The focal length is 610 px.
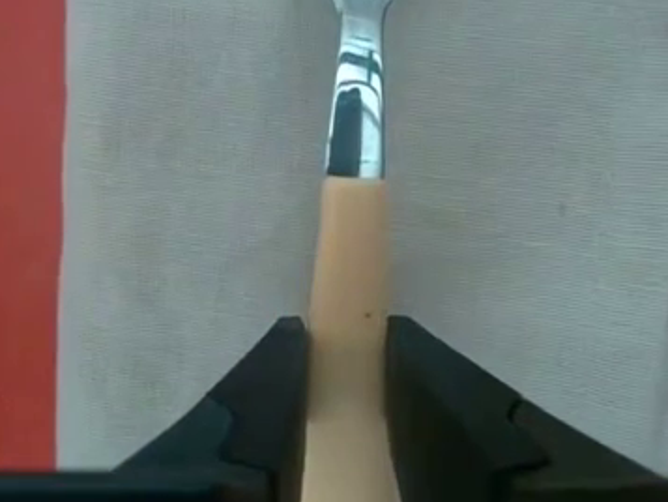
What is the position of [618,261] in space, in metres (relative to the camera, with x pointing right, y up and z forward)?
(0.051, -0.002, 0.113)

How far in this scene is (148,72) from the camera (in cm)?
11.3

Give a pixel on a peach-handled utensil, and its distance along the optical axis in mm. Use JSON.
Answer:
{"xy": [348, 278], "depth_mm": 103}

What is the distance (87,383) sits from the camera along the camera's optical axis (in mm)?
121

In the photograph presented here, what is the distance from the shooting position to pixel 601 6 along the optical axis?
4.24 inches

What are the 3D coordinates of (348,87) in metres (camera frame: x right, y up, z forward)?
(0.002, 0.028, 0.102)

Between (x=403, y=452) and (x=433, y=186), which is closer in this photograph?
(x=403, y=452)

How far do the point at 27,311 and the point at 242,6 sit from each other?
75mm

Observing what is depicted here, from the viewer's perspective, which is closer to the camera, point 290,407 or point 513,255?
point 290,407

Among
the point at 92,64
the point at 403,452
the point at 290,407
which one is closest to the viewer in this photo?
the point at 290,407

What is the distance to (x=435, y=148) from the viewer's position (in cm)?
11.2

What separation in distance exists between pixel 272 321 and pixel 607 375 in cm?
6.2

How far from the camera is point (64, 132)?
116mm

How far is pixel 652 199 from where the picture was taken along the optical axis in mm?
111

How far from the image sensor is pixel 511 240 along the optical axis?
11.3cm

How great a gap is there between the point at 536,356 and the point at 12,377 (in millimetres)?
106

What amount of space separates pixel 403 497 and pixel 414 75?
71mm

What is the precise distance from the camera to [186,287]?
118mm
